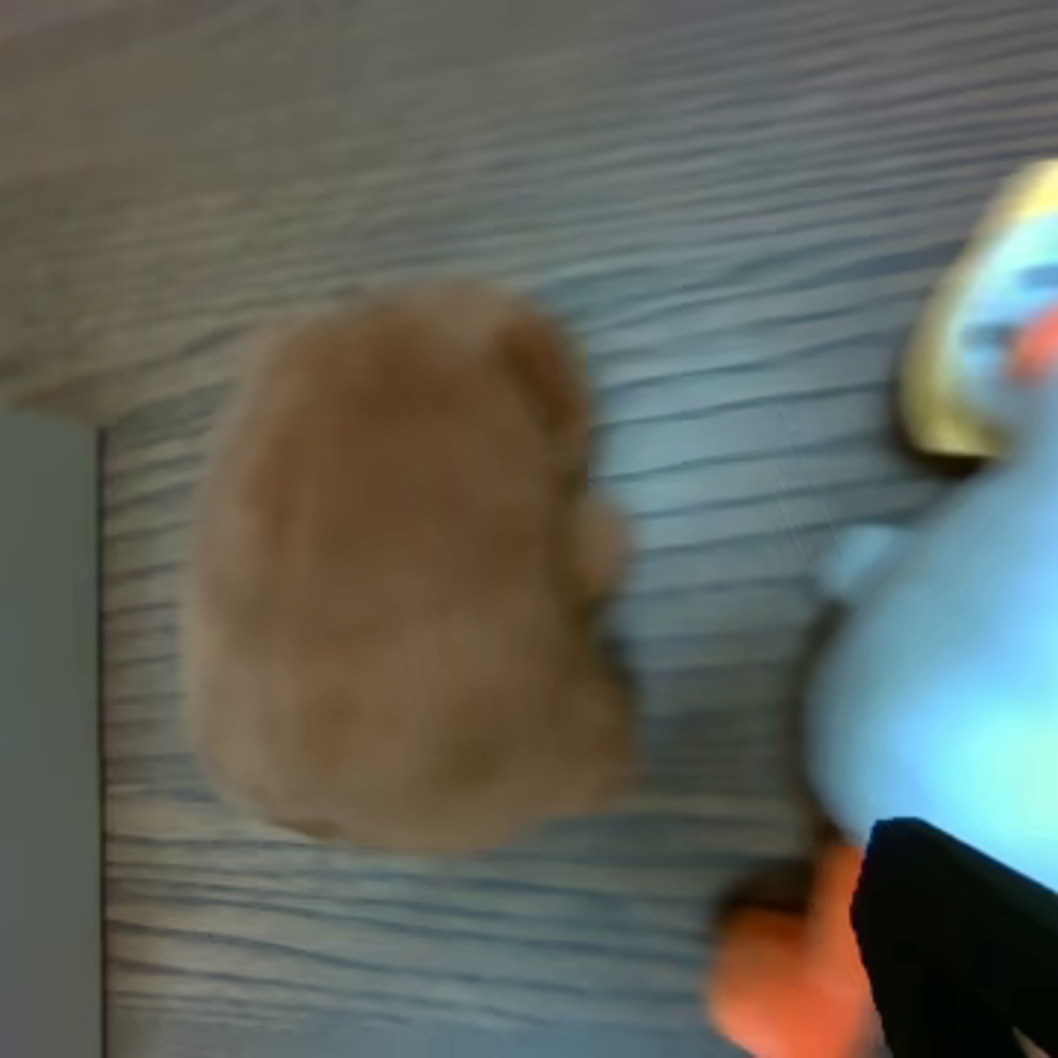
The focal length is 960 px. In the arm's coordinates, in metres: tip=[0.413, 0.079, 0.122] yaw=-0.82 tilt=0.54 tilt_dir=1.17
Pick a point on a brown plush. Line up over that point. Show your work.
Brown plush: at (404, 689)
Going straight down, the gripper lands at: (479, 765)
Gap right in the image ≈ -0.010 m
Gap up in the image ≈ 0.012 m
Image right, in the arm's axes = (cos(yaw), sin(yaw)) = (cos(-0.82), sin(-0.82)) = (0.682, -0.731)
Image up, in the arm's axes = (-sin(yaw), cos(yaw)) = (0.731, 0.682)
Move = gap right · image right + gap up · image up = -0.010 · (0.682, -0.731) + 0.012 · (0.731, 0.682) = (0.002, 0.015) m
Goal = tip + move = (0.413, 0.079) + (0.002, 0.015) = (0.415, 0.094) m
Length of the move = √(0.002² + 0.015²) = 0.015 m
Lined up to begin with (within 0.02 m)? 0.015 < 0.02, so yes
